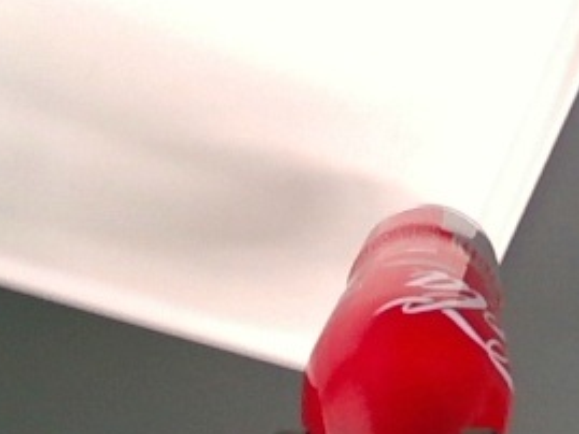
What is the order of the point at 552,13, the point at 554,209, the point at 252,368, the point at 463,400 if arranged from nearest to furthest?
1. the point at 463,400
2. the point at 552,13
3. the point at 554,209
4. the point at 252,368

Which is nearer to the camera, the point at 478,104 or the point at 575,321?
the point at 478,104

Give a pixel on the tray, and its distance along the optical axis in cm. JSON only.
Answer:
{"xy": [46, 104], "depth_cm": 42.9}

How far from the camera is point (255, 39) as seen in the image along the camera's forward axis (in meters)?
0.41

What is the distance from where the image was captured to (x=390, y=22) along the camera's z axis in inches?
15.89

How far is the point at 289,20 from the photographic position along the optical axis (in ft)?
1.33

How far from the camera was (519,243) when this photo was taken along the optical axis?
1.465ft

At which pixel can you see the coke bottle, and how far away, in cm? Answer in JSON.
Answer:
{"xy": [403, 383], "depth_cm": 16.1}

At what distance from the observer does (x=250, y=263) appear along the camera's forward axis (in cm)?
45.7

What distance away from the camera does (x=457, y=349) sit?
16.8cm

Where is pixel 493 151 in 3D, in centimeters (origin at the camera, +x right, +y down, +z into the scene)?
(10.7, -3.4, 42.6)

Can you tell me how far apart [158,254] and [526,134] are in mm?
205

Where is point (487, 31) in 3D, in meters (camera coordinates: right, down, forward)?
(0.099, -0.093, 0.402)

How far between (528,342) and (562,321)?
0.02 meters

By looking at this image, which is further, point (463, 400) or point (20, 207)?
point (20, 207)

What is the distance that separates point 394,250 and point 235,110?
8.23 inches

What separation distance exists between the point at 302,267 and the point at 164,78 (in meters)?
0.12

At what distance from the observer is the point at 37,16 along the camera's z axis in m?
0.41

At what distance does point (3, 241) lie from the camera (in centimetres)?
46.0
